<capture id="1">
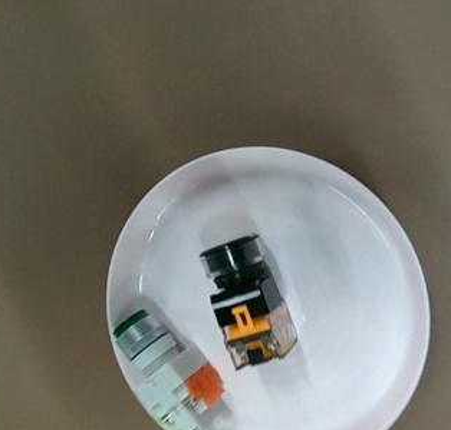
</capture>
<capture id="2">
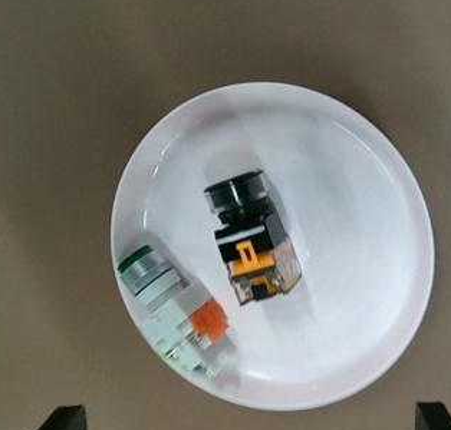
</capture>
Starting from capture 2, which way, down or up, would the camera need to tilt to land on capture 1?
up

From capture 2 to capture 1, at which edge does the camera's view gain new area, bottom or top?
top

